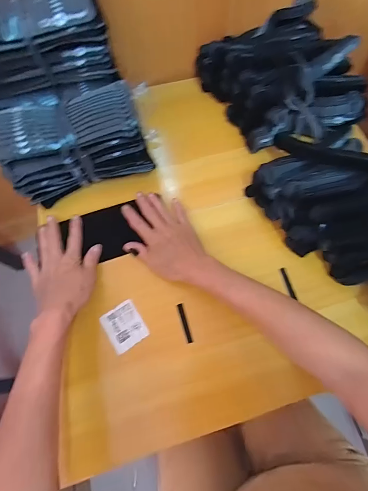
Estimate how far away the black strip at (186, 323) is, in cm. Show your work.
Edges: (179, 303), (190, 343)
Real span ≈ 5.8 cm
Apparent span = √((190 − 179)² + (343 − 303)²) = 41 px
Focal length ≈ 300 px
Depth = focal length × real span ÷ apparent span = 300 × 5.8 ÷ 41 = 42.4 cm
